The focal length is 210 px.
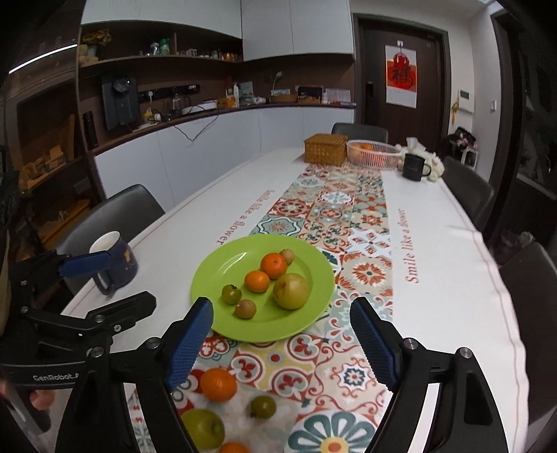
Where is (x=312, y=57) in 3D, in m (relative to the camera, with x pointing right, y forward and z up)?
(0.298, 1.491, 1.751)

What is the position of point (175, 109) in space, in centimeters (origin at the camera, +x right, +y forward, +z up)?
(-79.2, 125.1, 97.4)

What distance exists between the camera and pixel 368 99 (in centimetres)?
171.2

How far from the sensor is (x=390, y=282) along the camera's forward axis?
31.7 cm

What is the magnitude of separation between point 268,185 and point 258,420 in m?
0.62

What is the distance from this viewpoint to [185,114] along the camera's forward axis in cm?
113.1

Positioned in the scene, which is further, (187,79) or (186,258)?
(187,79)

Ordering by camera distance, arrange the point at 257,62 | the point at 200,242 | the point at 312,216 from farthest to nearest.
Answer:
1. the point at 257,62
2. the point at 312,216
3. the point at 200,242

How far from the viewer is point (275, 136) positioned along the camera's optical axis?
186.3cm

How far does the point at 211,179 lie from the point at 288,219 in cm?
110.3

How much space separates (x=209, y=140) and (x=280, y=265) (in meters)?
1.29

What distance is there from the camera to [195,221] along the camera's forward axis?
19.98 inches

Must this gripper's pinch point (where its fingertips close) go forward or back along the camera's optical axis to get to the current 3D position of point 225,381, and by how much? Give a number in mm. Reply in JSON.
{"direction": "forward", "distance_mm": 52}

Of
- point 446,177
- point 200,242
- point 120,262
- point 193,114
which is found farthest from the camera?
point 193,114

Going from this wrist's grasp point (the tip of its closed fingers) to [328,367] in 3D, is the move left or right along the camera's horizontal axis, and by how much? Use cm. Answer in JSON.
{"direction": "right", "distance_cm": 5.4}

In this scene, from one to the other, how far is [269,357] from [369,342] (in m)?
0.18

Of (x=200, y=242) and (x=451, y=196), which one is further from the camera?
(x=451, y=196)

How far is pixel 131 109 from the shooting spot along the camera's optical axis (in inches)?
36.76

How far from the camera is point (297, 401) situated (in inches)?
7.33

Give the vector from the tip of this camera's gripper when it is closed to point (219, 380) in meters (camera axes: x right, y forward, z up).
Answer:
(-0.064, 0.050, -0.107)

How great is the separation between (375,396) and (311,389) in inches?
3.01

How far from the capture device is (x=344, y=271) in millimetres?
345

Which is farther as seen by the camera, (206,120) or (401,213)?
(206,120)

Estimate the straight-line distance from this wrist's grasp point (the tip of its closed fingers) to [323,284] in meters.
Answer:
0.19

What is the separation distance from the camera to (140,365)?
0.06m

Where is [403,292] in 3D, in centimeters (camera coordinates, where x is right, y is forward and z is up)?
(19.6, 29.9, -8.4)

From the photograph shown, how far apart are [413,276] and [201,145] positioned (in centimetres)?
135.2
